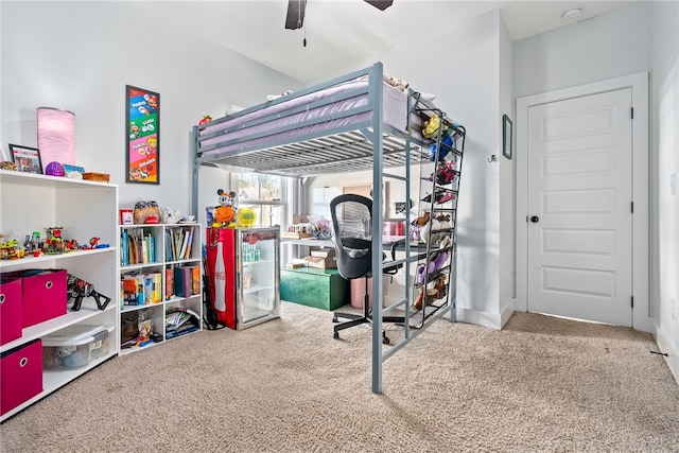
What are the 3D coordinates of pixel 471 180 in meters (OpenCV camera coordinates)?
(1.21, -0.42, 2.96)

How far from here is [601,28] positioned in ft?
9.32

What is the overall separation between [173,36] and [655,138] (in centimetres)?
420

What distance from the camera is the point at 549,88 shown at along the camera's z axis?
10.2 ft

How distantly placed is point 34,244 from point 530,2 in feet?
13.1

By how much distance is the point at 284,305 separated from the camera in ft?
11.8

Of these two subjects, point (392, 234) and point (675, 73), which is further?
point (392, 234)

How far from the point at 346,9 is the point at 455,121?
1.37 m

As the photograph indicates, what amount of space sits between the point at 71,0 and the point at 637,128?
14.9 ft

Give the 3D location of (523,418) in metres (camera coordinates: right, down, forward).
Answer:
(0.88, 0.92, 1.54)

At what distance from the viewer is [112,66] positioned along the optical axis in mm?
2564

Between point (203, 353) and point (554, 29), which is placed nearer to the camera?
point (203, 353)

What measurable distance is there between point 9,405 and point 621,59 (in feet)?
15.6

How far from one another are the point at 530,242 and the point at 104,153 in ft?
12.8

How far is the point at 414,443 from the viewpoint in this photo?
1.38 meters

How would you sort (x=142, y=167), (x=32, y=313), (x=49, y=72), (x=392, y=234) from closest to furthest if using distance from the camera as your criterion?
(x=32, y=313)
(x=49, y=72)
(x=142, y=167)
(x=392, y=234)

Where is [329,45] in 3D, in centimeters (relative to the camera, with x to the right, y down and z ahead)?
(-10, -188, 336)

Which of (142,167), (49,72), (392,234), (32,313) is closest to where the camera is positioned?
(32,313)

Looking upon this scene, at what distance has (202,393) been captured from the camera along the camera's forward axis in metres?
1.78

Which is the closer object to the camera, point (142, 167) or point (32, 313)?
point (32, 313)

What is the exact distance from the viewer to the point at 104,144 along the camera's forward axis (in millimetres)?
2525

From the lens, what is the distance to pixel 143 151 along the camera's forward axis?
2756 millimetres

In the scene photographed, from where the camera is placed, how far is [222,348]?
2.39 meters
